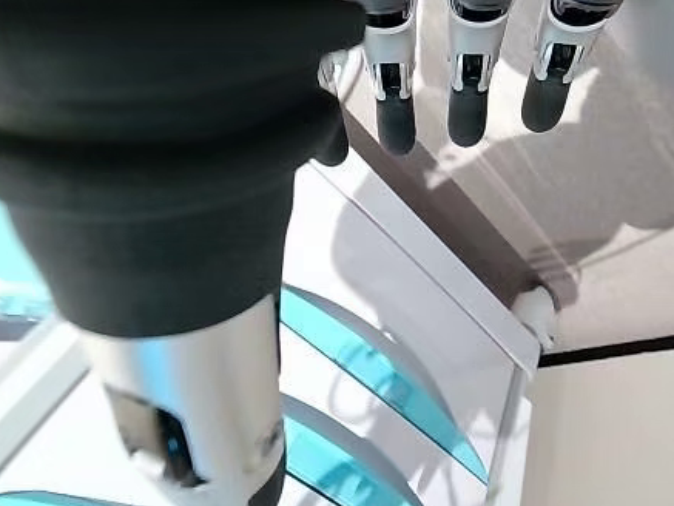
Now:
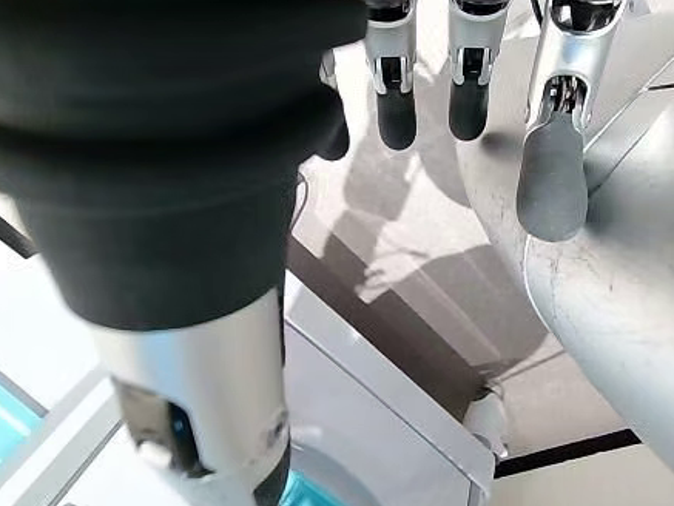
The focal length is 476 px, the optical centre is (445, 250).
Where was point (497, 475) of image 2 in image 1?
[541, 365]
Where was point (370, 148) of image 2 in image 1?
[436, 16]
